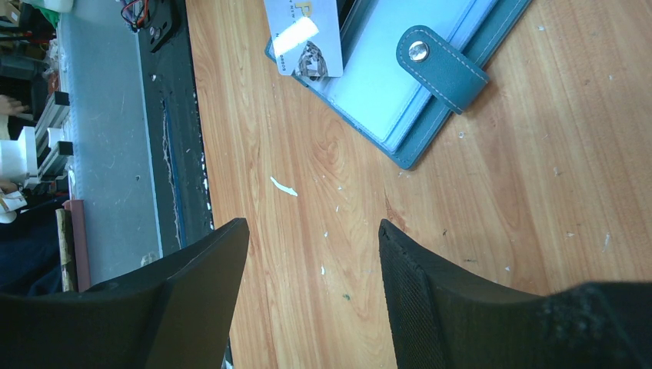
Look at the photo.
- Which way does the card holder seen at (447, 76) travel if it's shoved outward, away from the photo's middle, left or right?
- right
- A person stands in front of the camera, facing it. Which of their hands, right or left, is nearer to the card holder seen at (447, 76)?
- left
